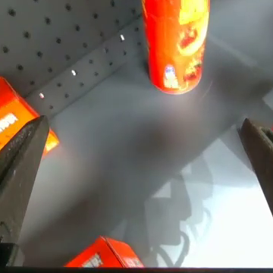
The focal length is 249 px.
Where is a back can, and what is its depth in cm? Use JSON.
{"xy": [177, 42], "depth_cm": 23.9}
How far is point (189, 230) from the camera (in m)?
0.235
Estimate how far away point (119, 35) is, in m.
0.300
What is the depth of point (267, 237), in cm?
22.5
